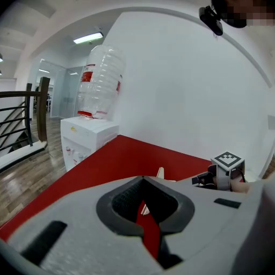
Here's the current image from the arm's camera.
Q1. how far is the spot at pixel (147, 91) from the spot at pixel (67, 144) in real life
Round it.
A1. 0.65 meters

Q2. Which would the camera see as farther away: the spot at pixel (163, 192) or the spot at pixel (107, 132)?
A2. The spot at pixel (107, 132)

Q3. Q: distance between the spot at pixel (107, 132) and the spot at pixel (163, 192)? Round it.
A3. 0.46 meters

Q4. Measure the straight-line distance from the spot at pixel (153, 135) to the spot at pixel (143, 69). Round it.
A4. 0.52 meters

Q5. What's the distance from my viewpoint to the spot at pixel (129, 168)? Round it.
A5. 0.32 meters

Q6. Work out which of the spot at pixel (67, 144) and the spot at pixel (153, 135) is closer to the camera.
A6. The spot at pixel (67, 144)

